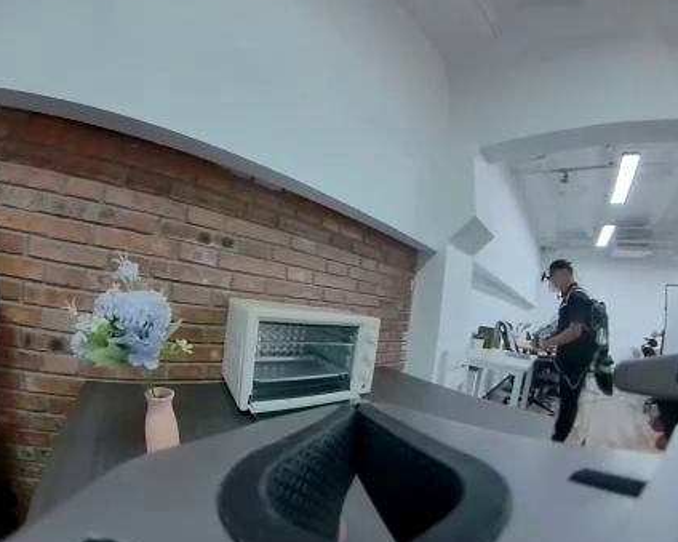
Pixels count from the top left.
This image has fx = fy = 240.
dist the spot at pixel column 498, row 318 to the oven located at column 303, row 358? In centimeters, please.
about 286.5 cm

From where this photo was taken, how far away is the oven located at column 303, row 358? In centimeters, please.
about 87.5 cm

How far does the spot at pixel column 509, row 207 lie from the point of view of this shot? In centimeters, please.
about 255.9 cm

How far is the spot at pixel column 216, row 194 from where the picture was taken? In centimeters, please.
about 71.4 cm

